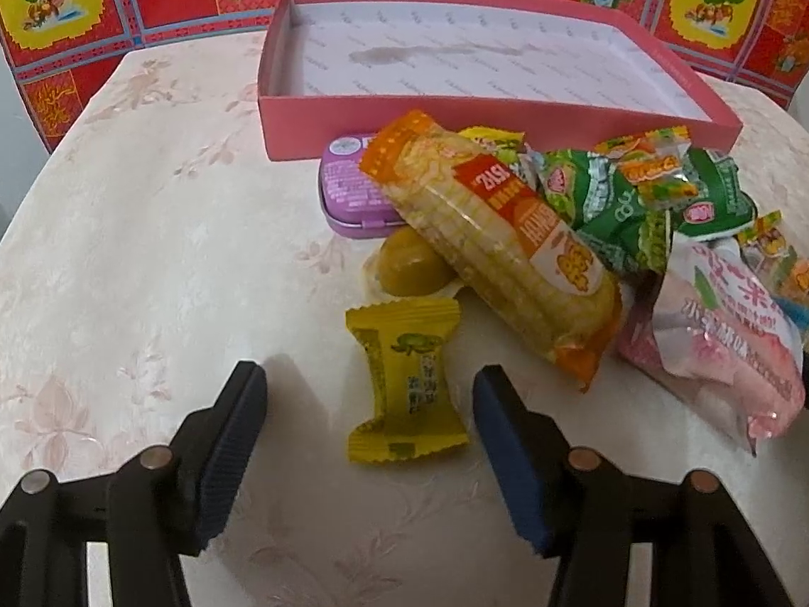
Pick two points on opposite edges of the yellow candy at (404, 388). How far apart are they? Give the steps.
Actual size ≈ 4.5 cm
Edges: (398, 299), (409, 462)
Size in the image = √((409 − 398)² + (462 − 299)²) = 163 px
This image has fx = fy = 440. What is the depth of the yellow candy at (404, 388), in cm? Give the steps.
Depth = focal length × actual size / size in the image = 440 × 4.5 / 163 = 12.1 cm
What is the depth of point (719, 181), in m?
0.145
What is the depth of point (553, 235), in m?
0.127
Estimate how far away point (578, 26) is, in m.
0.300
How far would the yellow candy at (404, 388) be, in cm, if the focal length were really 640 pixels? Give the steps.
Depth = focal length × actual size / size in the image = 640 × 4.5 / 163 = 17.7 cm
